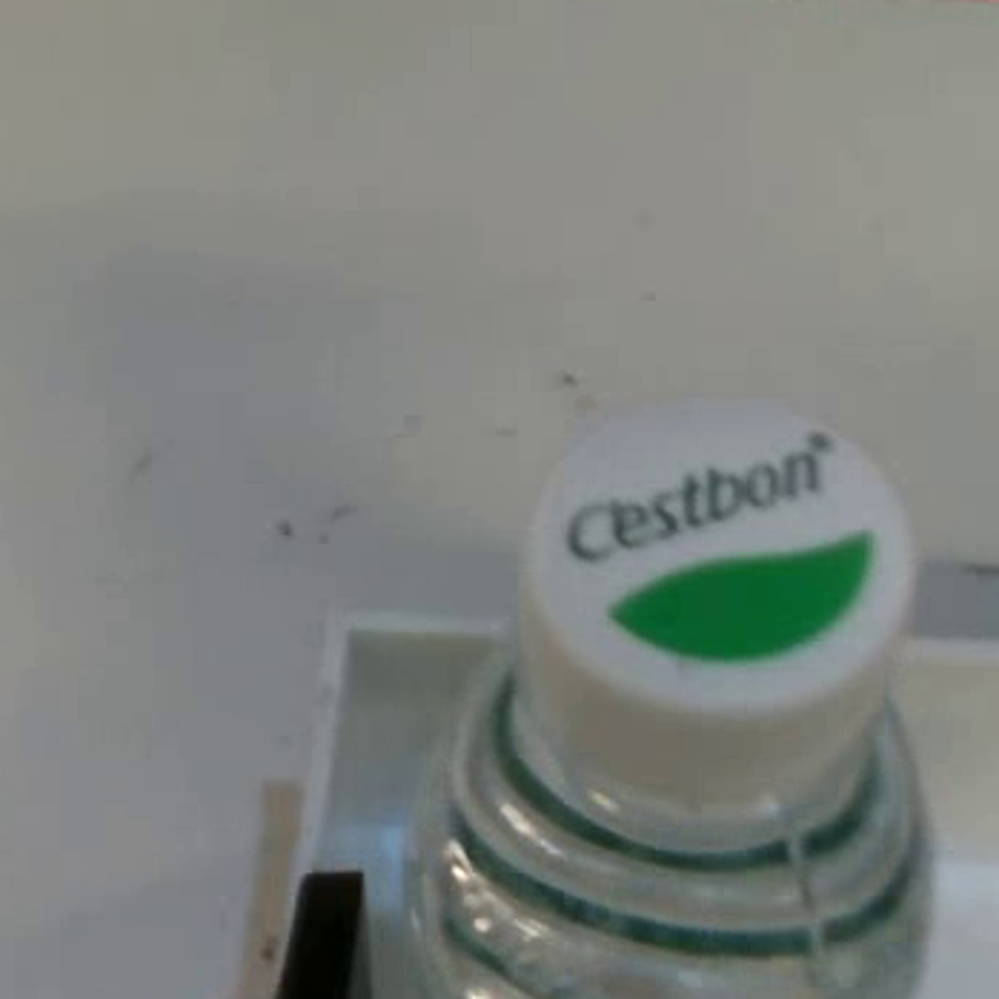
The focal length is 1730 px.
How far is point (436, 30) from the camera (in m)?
0.44
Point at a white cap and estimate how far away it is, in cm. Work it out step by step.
Location: (722, 556)
Endpoints: (659, 803), (762, 404)
Size in the image = sqrt((762 - 659)^2 + (803 - 404)^2) = 412 px
True size: about 3.5 cm
Depth = focal length * true size / size in the image = 1730 * 3.5 / 412 = 14.7 cm
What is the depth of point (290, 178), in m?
0.42
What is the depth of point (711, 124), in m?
0.42
